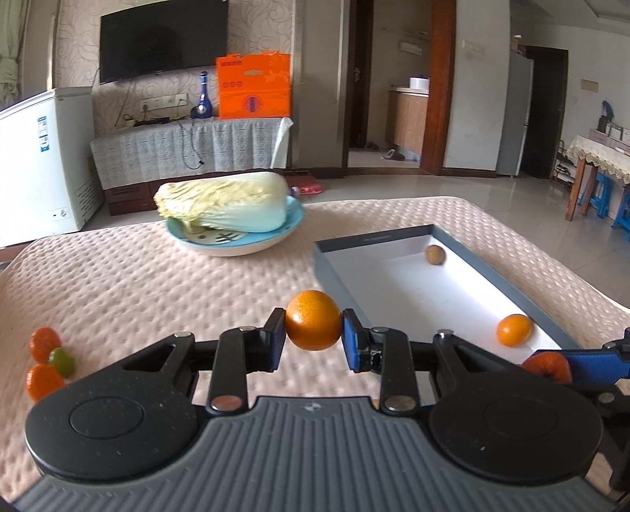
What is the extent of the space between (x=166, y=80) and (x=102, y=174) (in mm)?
778

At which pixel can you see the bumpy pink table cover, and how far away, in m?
(138, 282), 0.317 m

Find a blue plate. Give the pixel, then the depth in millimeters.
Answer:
[293, 219], 421 millimeters

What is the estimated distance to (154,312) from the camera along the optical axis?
0.900 ft

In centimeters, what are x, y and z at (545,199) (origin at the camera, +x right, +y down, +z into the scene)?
(246.4, -50.3, 238.4)

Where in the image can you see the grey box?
(338,264)

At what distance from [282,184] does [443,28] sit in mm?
2649

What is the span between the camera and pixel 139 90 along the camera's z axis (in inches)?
61.98

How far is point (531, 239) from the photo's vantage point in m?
1.60

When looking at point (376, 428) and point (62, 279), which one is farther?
point (62, 279)

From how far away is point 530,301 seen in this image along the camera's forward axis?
237mm

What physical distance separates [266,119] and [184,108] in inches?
27.67

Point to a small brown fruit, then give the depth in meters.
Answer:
[435,254], 0.360 meters

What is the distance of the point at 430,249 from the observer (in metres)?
0.36

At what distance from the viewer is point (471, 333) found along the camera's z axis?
0.26 meters

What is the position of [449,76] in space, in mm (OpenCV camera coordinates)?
(1188, -1498, 2075)

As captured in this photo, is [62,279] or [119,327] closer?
[119,327]

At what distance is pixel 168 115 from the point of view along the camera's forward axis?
1733mm

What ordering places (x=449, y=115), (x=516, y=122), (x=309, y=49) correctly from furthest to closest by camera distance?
(x=516, y=122)
(x=449, y=115)
(x=309, y=49)

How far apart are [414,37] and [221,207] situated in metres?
3.86

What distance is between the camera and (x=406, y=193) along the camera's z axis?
2127 millimetres

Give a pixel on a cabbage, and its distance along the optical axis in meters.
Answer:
(223,206), 0.381 meters
